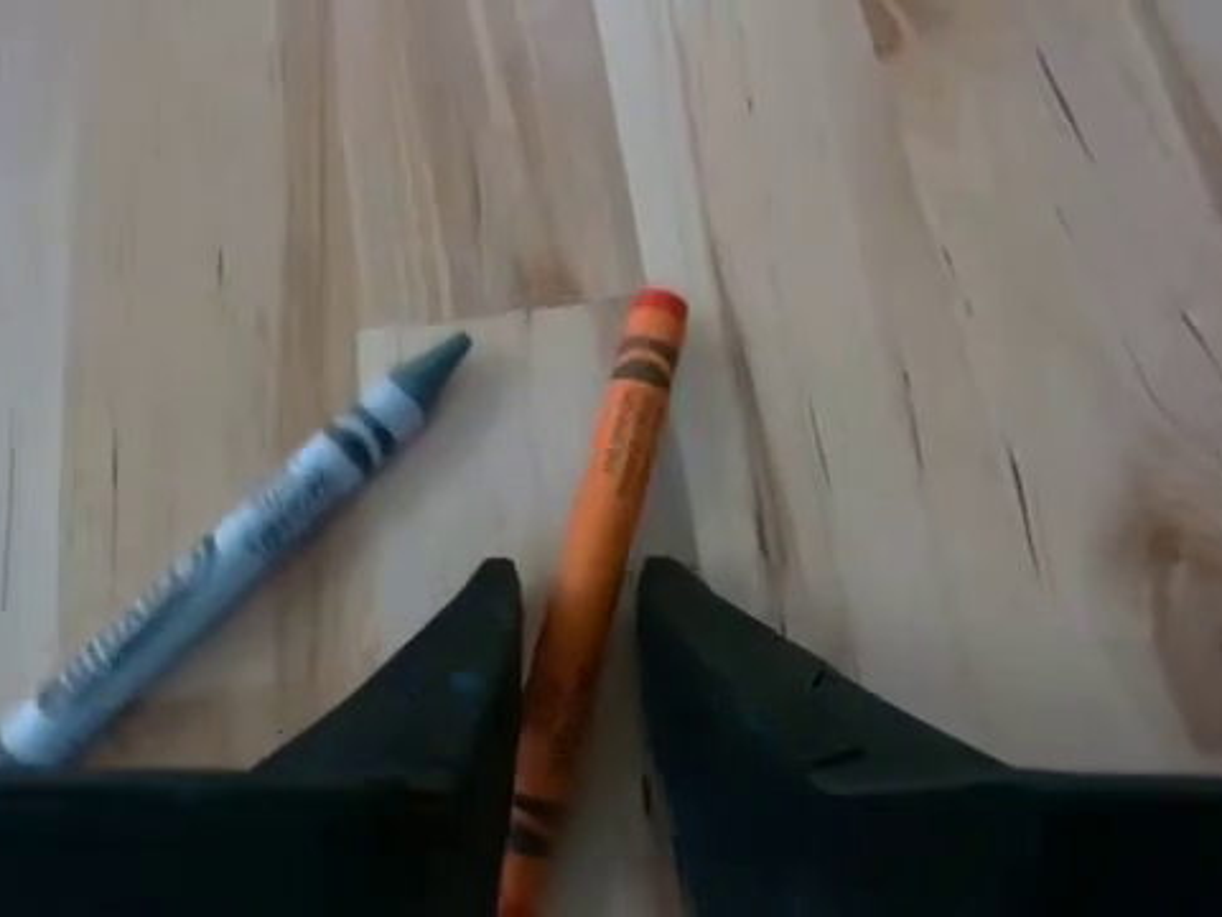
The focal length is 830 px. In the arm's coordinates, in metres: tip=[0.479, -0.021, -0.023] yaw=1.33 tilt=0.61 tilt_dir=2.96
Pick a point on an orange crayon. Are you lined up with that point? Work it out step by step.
Orange crayon: at (609, 485)
Going straight down, the gripper lands at: (588, 609)
Gap right in the image ≈ 0.001 m
Gap up in the image ≈ 0.010 m
Image right, in the arm's axes = (cos(yaw), sin(yaw)) = (cos(1.33), sin(1.33)) = (0.238, 0.971)
Image up, in the arm's axes = (-sin(yaw), cos(yaw)) = (-0.971, 0.238)
Move = gap right * image right + gap up * image up = 0.001 * (0.238, 0.971) + 0.010 * (-0.971, 0.238) = (-0.009, 0.003) m
Goal = tip + move = (0.479, -0.021) + (-0.009, 0.003) = (0.470, -0.018) m
Length of the move = sqrt((-0.009)^2 + 0.003^2) = 0.009 m
Lined up (within 0.02 m)? 0.009 < 0.02, so yes
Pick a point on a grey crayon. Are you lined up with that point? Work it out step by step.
Grey crayon: at (240, 546)
Going straight down, the gripper lands at: (588, 609)
Gap right in the image ≈ -0.039 m
Gap up in the image ≈ 0.005 m
Image right, in the arm's axes = (cos(yaw), sin(yaw)) = (cos(1.33), sin(1.33)) = (0.238, 0.971)
Image up, in the arm's axes = (-sin(yaw), cos(yaw)) = (-0.971, 0.238)
Move = gap right * image right + gap up * image up = -0.039 * (0.238, 0.971) + 0.005 * (-0.971, 0.238) = (-0.014, -0.037) m
Goal = tip + move = (0.479, -0.021) + (-0.014, -0.037) = (0.465, -0.058) m
Length of the move = sqrt((-0.014)^2 + (-0.037)^2) = 0.040 m
Lined up (within 0.02 m)? 0.040 >= 0.02, so no
